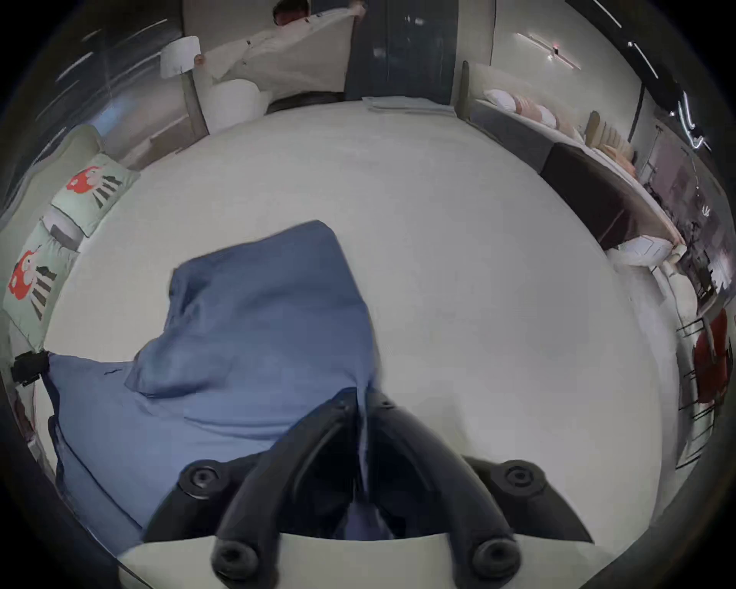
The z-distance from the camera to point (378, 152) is 0.309m.
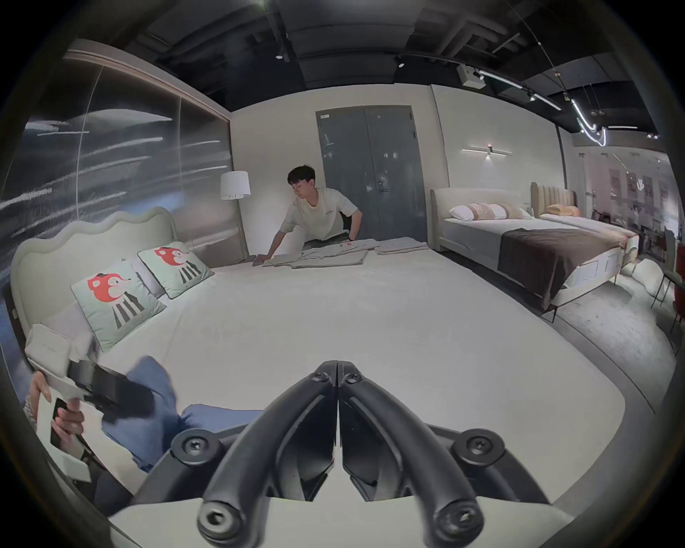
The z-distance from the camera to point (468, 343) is 0.358m.
